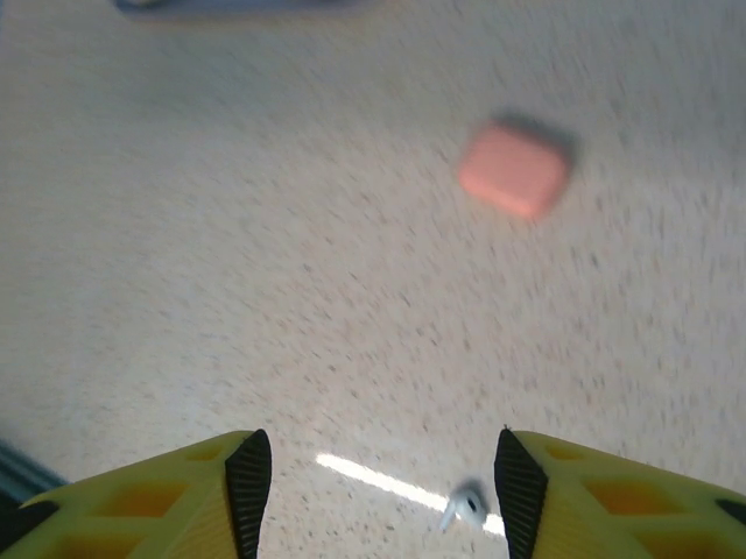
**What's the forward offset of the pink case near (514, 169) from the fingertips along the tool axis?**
I'd say 0.187 metres.

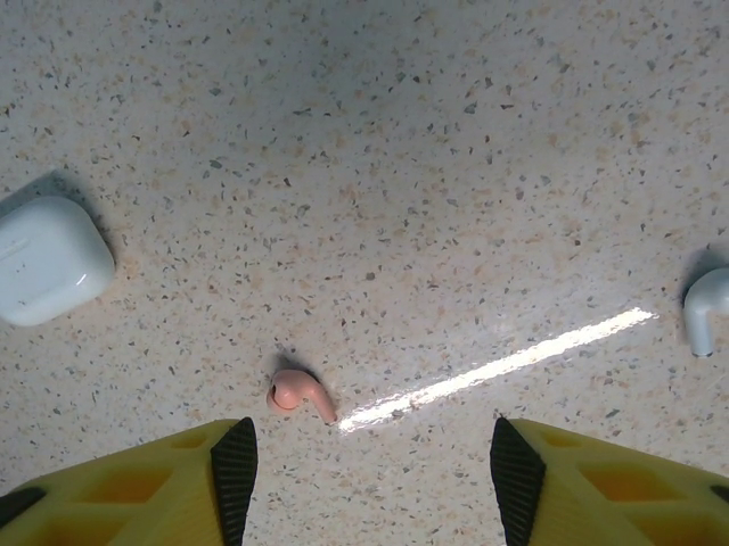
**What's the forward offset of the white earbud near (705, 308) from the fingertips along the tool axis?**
I'd say 0.065 metres.

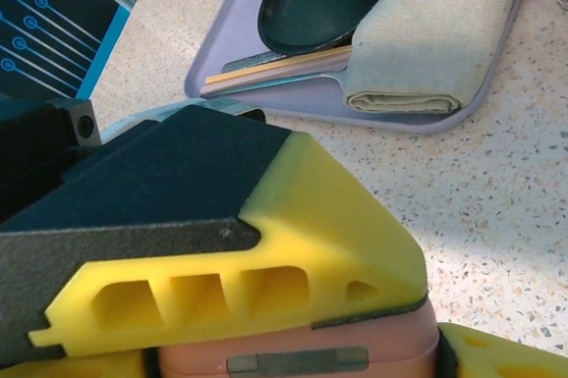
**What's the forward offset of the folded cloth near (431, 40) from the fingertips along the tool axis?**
I'd say 0.186 metres.

